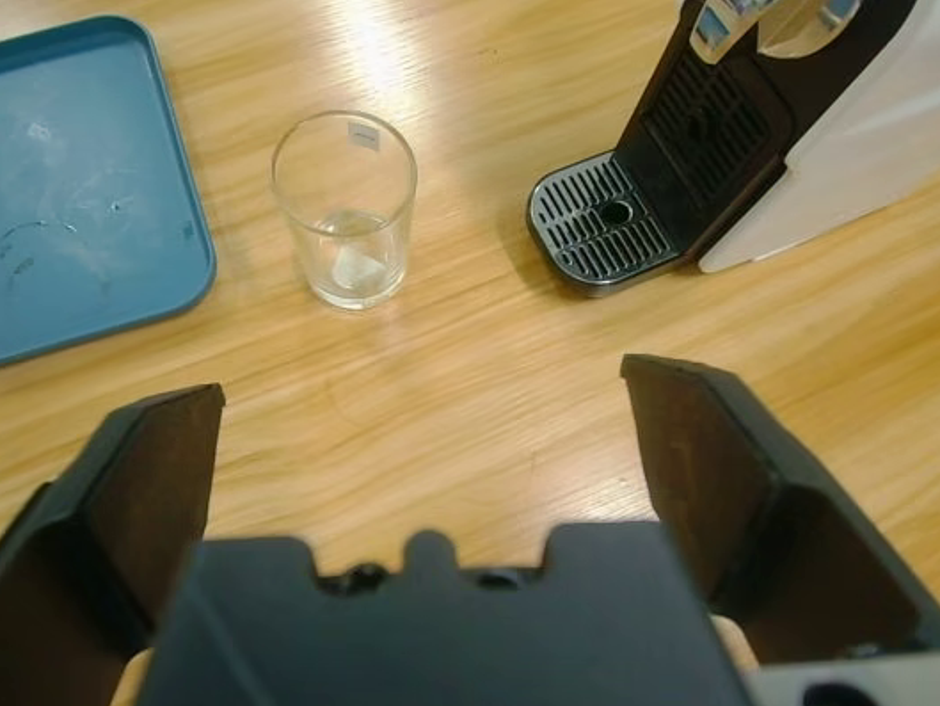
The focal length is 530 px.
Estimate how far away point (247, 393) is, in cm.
31.4
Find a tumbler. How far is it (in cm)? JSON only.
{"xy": [345, 208], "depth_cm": 34.6}
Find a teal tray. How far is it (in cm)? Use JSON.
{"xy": [48, 187], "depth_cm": 33.9}
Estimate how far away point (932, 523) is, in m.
0.313
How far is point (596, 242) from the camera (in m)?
0.324
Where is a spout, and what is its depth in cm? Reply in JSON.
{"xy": [761, 2], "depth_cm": 19.5}
